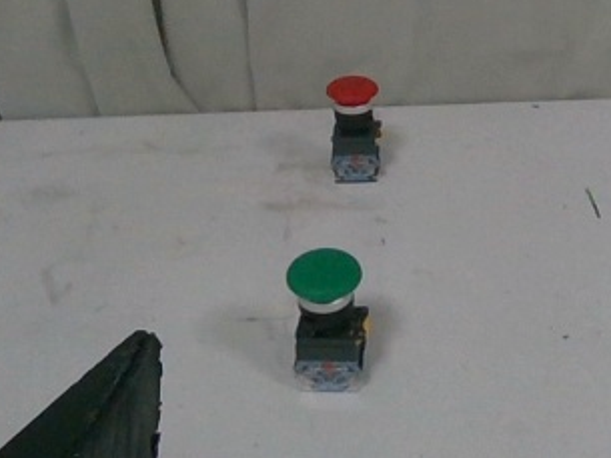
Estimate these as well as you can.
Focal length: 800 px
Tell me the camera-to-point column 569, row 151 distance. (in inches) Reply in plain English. Around 24.4 inches.
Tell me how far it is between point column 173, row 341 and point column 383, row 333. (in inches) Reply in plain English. Roughly 4.8 inches.
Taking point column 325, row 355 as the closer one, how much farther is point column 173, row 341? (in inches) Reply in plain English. About 2.5 inches.
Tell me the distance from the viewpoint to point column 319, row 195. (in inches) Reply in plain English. 23.5 inches or so.
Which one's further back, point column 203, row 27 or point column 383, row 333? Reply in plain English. point column 203, row 27
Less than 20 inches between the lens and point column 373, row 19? No.
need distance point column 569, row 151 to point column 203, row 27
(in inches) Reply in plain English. roughly 12.3 inches
